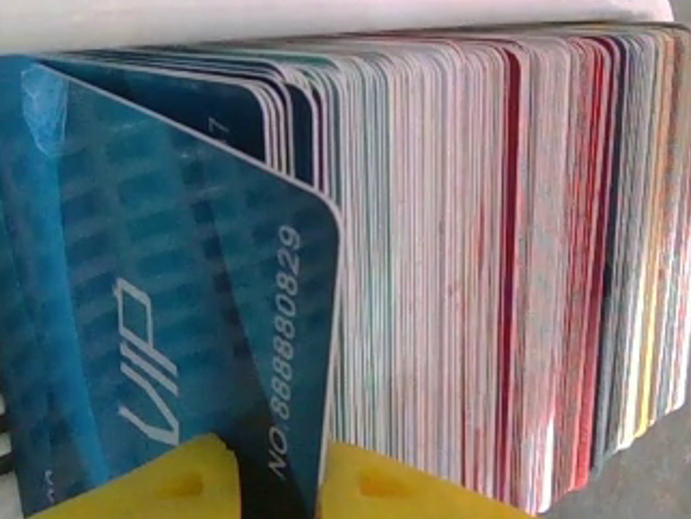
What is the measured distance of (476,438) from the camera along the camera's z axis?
0.132 metres

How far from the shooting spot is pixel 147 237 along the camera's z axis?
3.54 inches

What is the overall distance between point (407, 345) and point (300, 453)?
3.5 cm

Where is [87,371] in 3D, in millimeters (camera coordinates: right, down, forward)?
(-33, 14, 108)

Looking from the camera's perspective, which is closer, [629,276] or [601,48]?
[601,48]

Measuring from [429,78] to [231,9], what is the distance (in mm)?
26

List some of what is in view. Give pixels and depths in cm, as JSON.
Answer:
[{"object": "blue card", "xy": [171, 304], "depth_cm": 9.0}, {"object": "credit cards", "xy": [515, 240], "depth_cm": 12.6}]

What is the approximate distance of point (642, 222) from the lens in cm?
15.8

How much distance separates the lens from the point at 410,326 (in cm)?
11.2

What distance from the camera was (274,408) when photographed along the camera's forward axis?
83 millimetres

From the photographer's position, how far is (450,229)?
11.3 centimetres

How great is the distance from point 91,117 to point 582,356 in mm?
99

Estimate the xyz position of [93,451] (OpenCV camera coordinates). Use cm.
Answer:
(-3.4, 2.5, 11.3)

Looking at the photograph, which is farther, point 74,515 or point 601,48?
point 601,48

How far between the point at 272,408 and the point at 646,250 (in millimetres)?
102

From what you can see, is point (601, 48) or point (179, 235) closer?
point (179, 235)

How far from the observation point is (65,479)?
122 mm

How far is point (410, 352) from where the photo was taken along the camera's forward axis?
0.114 meters
